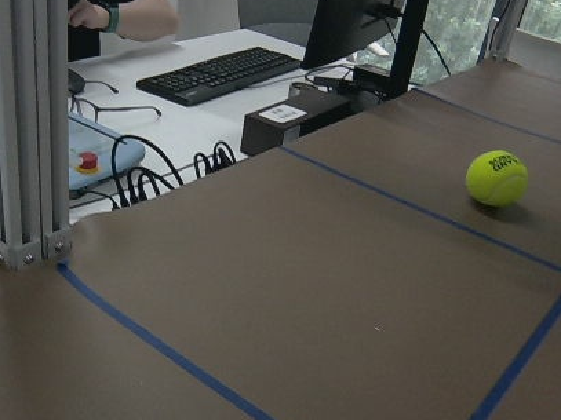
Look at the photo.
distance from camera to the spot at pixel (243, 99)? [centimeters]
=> 113.7 cm from the camera.
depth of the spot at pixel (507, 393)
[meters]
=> Looks like 0.484 m.
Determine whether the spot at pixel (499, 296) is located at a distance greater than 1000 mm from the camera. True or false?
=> False.
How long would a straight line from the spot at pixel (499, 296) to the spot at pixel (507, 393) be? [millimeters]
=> approx 126 mm
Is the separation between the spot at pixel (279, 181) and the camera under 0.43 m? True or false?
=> False.
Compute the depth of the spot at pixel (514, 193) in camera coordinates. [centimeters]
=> Estimated at 73.3 cm.
